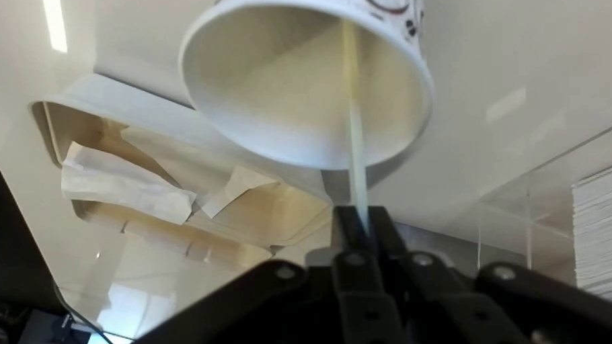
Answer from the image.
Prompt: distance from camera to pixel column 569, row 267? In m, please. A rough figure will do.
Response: Around 0.48 meters

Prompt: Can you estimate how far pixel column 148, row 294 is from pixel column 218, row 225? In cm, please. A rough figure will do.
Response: Around 59 centimeters

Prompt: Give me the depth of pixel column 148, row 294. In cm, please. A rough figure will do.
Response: Around 99 centimeters

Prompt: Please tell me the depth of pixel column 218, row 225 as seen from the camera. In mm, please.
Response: Around 485 millimeters

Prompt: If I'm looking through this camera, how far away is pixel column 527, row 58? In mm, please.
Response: Around 285 millimeters

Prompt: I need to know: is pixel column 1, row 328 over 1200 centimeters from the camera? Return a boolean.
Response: False

